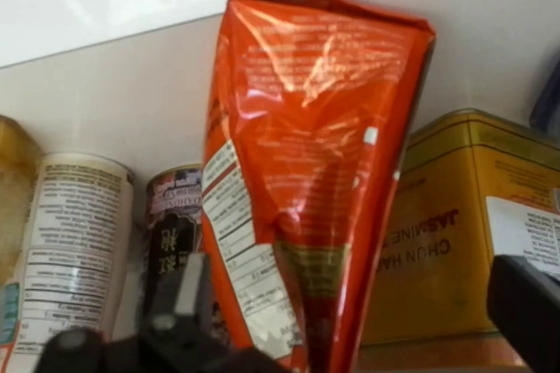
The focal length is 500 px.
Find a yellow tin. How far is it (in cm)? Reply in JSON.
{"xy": [451, 264], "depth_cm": 20.8}
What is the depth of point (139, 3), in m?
0.19
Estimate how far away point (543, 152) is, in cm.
23.2
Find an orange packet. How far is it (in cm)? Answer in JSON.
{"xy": [316, 121], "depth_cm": 15.4}
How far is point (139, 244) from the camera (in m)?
0.31
